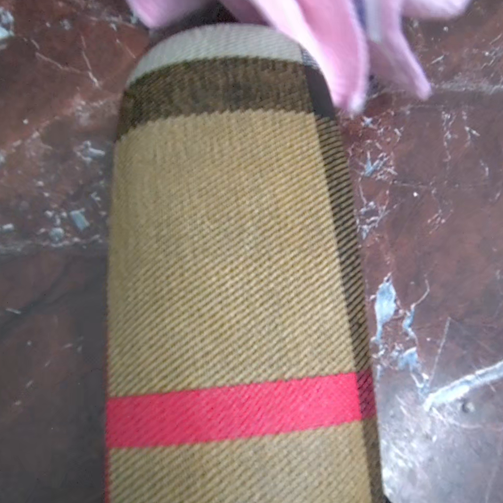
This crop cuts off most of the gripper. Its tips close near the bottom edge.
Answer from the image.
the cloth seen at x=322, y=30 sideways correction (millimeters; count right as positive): 23
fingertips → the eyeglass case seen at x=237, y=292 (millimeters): 57
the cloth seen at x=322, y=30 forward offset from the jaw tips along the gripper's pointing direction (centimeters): 6.9
